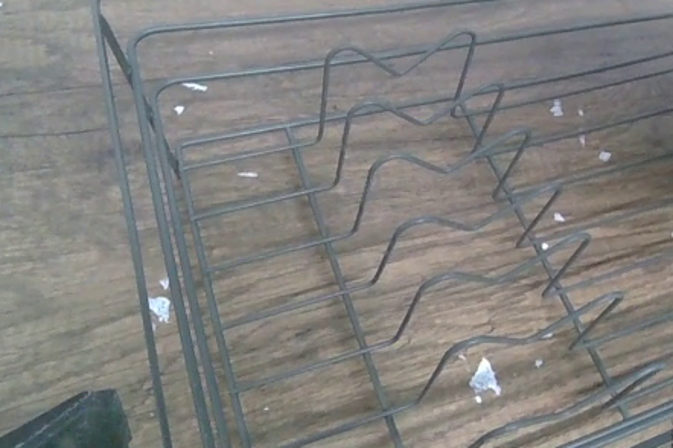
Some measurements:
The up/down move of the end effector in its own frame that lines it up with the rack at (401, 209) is 7 centimeters down.
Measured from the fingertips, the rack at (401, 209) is 25 centimeters away.
